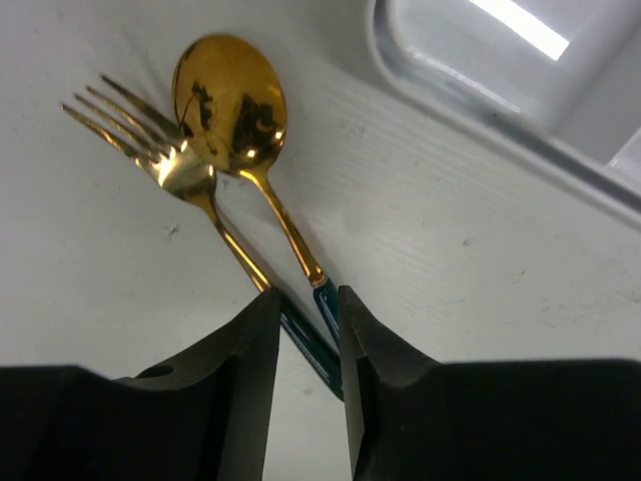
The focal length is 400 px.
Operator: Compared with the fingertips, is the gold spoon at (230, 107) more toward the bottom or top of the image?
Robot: Top.
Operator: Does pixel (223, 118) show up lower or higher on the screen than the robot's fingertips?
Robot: Higher.
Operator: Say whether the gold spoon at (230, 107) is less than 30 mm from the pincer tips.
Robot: No.
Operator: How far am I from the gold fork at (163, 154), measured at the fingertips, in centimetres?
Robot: 7.6 cm.
